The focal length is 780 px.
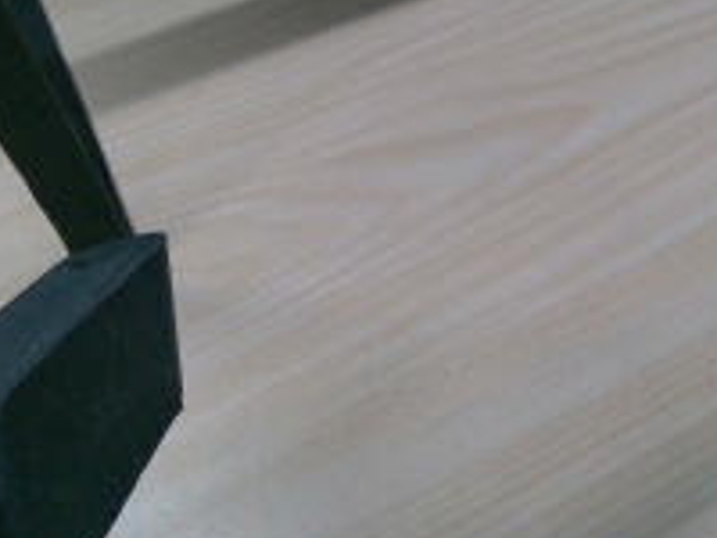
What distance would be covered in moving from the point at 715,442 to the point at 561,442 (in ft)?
0.108

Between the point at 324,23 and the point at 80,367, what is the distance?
239 mm

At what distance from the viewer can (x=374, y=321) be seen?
0.656 feet

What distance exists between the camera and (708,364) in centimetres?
17.7

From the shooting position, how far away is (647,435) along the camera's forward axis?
0.168 meters

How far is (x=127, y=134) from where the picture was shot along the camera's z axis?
0.266 meters

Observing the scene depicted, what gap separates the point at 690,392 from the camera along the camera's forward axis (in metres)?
0.173

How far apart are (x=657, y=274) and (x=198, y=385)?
0.389 feet

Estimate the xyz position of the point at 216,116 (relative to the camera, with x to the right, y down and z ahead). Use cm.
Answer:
(-4.7, -5.2, 26.5)

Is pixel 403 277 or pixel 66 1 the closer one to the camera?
pixel 403 277

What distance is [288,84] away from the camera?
272 millimetres

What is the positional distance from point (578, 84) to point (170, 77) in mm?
145

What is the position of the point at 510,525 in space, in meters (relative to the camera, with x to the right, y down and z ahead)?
(0.032, 0.052, 0.160)

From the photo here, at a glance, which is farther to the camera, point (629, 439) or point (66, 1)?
point (66, 1)

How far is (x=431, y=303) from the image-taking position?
0.201 meters

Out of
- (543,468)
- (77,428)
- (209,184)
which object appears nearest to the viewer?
(77,428)

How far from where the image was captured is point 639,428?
0.556 feet

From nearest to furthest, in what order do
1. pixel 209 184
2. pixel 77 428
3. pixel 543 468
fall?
pixel 77 428 → pixel 543 468 → pixel 209 184

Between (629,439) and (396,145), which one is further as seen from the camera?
(396,145)

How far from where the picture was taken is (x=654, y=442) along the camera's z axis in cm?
16.6

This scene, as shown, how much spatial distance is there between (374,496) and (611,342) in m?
0.067

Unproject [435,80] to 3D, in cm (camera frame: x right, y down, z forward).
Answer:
(2.7, -6.5, 26.3)

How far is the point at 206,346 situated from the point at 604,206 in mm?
114
